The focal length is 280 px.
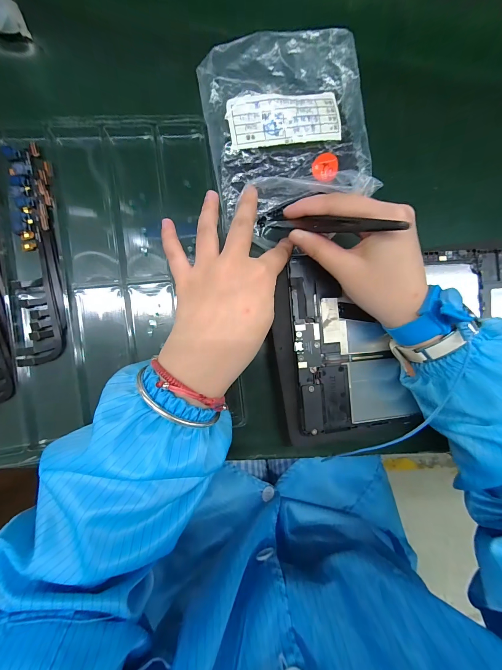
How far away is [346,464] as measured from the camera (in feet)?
1.39

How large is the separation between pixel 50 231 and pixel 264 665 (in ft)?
1.12

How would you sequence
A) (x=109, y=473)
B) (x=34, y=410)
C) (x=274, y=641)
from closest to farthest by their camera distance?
(x=109, y=473) → (x=274, y=641) → (x=34, y=410)

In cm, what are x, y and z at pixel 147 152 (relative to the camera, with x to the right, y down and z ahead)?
(-8.8, -15.5, 23.5)

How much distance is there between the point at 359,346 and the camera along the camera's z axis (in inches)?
9.50

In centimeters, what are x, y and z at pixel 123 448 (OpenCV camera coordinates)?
(-7.3, 6.4, 15.8)

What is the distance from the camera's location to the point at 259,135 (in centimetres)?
22.9

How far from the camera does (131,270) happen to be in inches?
9.14

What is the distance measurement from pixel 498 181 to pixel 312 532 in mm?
445

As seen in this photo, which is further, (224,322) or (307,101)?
(307,101)

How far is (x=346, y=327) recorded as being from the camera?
9.35 inches

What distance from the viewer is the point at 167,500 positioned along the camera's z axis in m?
0.18

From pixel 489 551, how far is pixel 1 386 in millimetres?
382

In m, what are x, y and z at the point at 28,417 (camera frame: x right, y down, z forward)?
(-0.177, 0.065, 0.221)

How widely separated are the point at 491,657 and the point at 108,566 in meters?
0.22

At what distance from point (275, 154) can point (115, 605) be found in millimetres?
354

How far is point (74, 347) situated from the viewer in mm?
226

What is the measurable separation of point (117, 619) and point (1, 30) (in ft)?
1.38

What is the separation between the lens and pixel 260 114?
225 mm

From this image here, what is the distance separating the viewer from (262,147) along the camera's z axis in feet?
0.76

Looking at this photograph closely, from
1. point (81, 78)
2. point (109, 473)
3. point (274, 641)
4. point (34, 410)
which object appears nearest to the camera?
point (109, 473)

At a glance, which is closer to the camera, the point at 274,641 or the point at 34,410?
the point at 274,641
